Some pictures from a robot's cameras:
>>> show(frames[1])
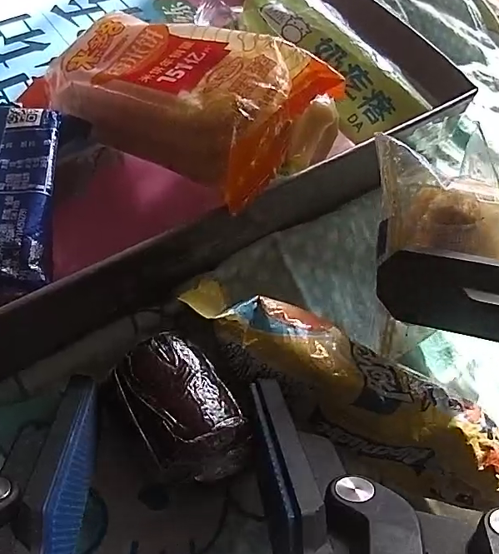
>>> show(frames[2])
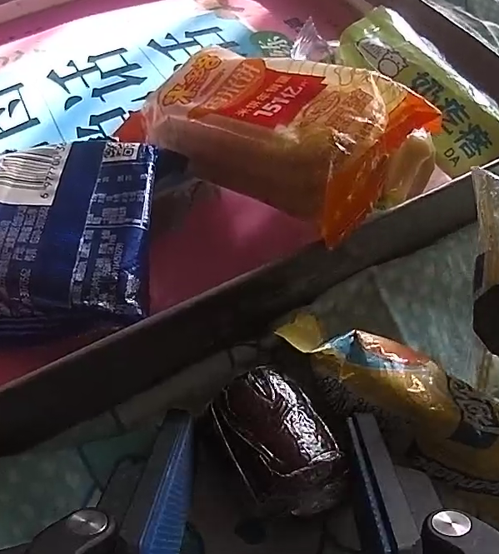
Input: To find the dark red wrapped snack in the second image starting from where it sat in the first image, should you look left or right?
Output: right
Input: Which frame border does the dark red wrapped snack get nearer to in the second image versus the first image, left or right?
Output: right
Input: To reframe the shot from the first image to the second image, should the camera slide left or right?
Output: left
